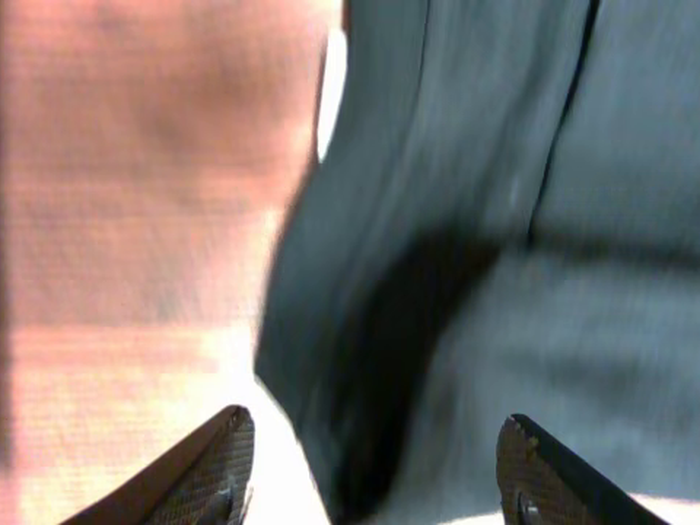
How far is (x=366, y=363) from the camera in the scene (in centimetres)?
15.4

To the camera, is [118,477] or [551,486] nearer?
[551,486]

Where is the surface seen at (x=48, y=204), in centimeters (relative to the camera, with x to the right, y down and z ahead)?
(-8.2, -1.6, 13.4)

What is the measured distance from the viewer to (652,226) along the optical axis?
0.461 ft

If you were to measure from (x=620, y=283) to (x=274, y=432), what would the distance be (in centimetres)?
12.5

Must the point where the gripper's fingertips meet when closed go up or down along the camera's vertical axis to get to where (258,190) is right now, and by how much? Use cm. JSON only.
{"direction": "up", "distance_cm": 5.4}

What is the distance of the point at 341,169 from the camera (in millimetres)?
130

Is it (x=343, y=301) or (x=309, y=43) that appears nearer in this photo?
(x=309, y=43)

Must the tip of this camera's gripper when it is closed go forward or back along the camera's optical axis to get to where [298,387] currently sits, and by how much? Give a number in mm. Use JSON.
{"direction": "forward", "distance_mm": 60}

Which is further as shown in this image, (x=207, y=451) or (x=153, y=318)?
(x=153, y=318)

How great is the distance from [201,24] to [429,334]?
0.353ft

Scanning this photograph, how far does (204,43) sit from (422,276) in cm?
8.6

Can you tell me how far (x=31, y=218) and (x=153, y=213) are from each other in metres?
0.033

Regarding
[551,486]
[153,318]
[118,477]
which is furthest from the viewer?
[118,477]

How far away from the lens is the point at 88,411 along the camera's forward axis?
0.158m

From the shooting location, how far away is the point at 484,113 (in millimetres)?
126

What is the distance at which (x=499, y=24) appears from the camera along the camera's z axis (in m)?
0.118

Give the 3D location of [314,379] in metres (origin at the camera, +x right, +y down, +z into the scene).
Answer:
(-0.011, 0.038, 0.154)

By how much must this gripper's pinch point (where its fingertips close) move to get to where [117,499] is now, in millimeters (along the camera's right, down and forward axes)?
(-34, -4, -34)

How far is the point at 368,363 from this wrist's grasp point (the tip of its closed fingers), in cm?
5.9

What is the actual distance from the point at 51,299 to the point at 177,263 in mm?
39

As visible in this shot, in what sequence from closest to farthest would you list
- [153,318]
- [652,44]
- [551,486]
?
[551,486], [652,44], [153,318]

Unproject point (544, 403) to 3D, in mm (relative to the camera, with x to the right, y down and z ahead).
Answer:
(68, 49, 161)

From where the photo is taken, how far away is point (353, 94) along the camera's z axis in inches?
4.88

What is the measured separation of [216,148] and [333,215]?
36 mm

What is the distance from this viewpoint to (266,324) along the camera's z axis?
0.488 ft

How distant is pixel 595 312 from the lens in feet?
0.496
